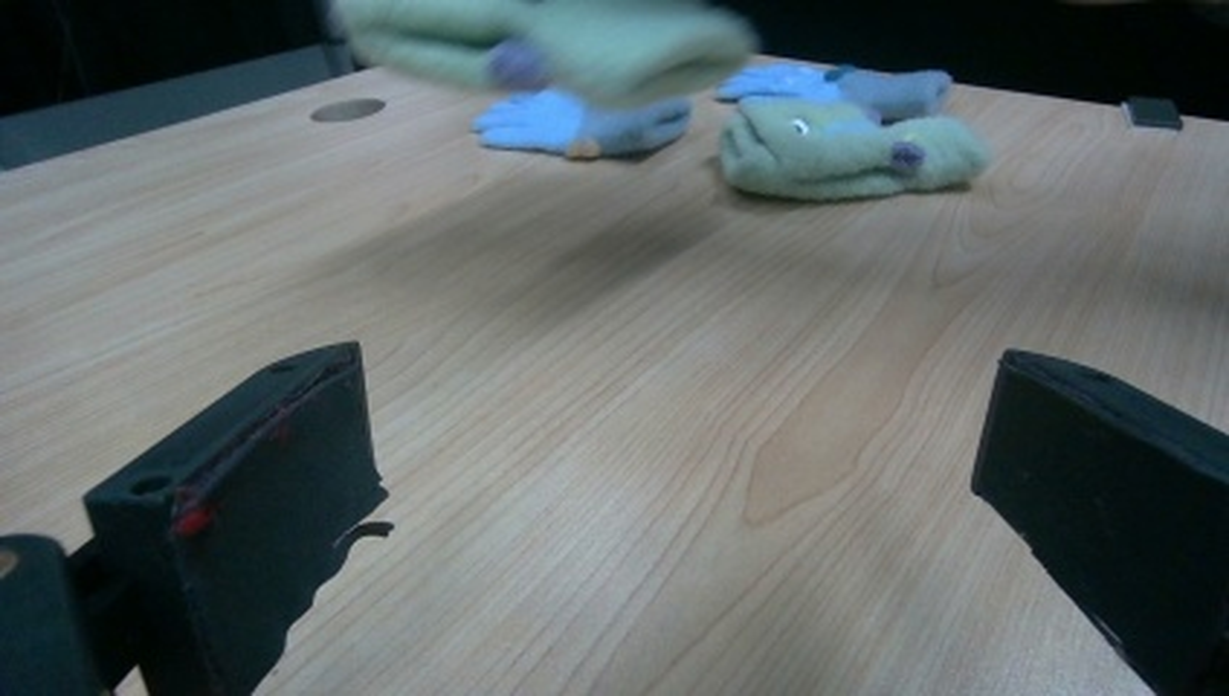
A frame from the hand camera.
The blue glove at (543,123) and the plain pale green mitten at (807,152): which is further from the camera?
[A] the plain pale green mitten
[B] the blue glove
B
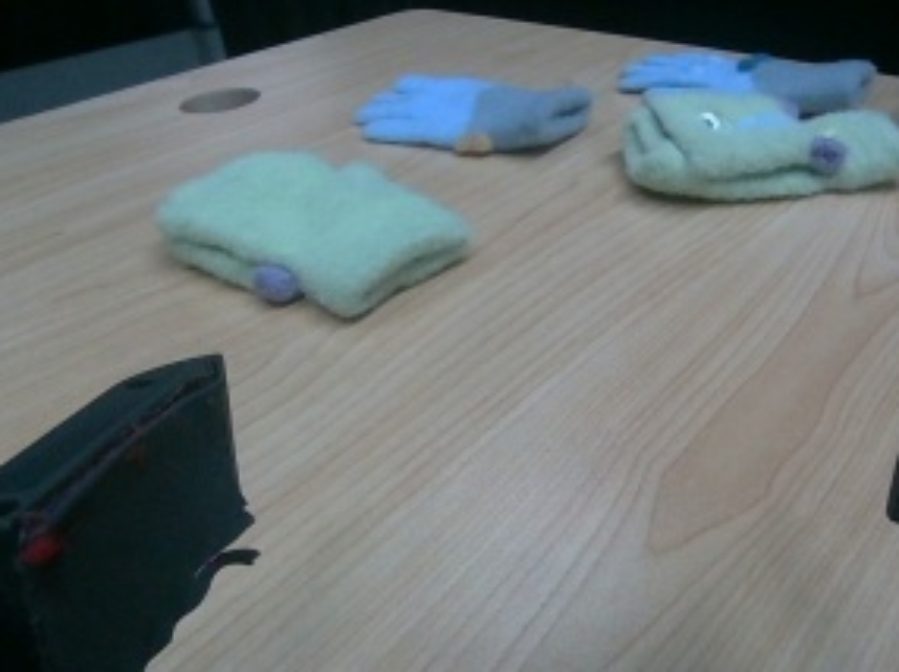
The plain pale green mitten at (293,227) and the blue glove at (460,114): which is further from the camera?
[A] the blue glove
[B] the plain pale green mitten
A
